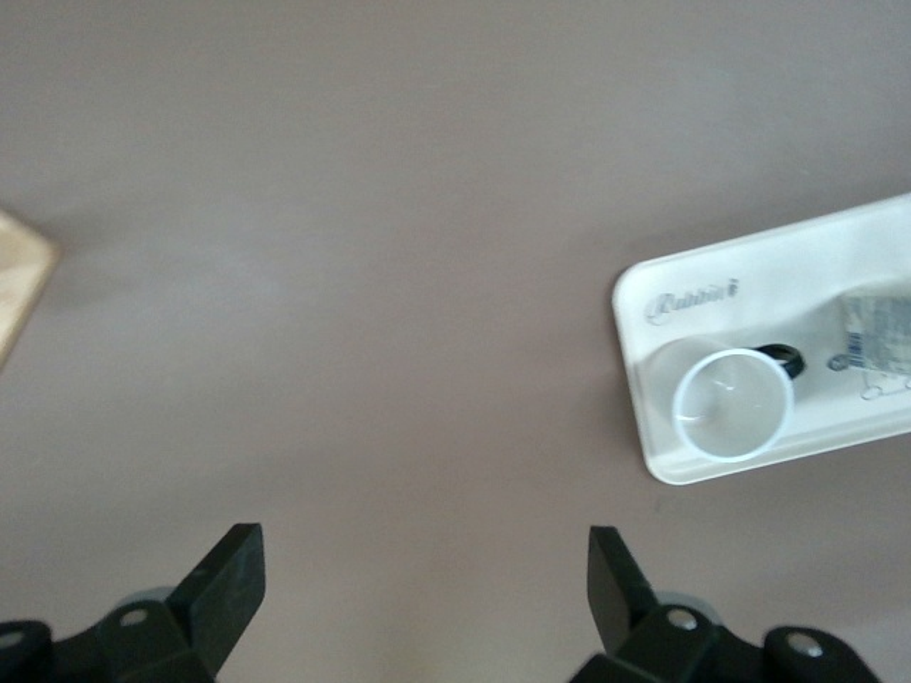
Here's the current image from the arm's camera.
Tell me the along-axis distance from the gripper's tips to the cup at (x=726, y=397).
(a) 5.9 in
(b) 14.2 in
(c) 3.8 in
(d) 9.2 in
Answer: b
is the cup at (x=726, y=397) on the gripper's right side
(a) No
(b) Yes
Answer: b
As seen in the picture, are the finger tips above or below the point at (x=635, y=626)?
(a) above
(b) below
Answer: a
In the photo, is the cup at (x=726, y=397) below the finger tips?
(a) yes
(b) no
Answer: b
